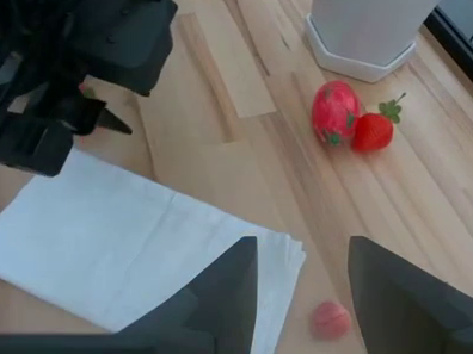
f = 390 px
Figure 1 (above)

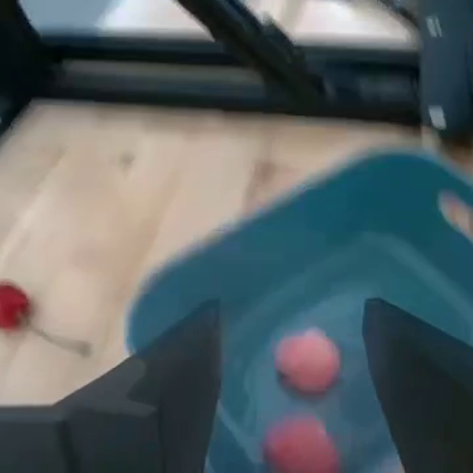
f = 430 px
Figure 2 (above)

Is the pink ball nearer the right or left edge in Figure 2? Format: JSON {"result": "right"}
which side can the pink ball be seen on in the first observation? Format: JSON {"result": "right"}
